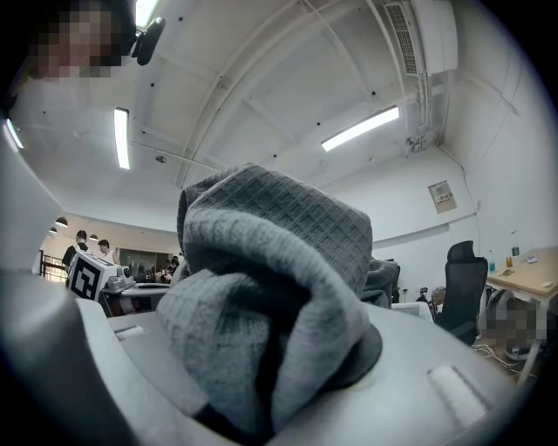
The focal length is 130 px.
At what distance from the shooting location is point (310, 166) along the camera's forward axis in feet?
9.317

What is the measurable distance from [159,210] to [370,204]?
4835 millimetres

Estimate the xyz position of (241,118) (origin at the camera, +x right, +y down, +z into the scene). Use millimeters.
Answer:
(-606, -1754, 1761)

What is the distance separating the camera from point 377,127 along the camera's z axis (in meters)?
1.728

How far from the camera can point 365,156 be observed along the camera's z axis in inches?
89.12

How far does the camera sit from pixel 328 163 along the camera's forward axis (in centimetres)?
271.3

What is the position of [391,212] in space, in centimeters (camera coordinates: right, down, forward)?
(222.0, -28.0, 212.9)

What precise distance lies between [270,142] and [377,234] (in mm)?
2779

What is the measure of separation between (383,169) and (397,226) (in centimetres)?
124.2

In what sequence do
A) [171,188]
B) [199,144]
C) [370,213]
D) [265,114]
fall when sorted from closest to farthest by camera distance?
[265,114]
[199,144]
[370,213]
[171,188]

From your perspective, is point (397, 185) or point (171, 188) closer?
point (397, 185)

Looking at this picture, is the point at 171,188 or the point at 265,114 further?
the point at 171,188

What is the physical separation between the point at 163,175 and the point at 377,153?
4.902 metres

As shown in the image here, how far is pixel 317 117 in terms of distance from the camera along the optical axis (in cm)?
175.5

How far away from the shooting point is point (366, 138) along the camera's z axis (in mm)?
1983

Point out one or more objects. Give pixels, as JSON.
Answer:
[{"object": "thick grey folds", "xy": [261, 287]}]

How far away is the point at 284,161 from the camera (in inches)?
106.77

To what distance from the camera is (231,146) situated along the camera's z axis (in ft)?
7.429
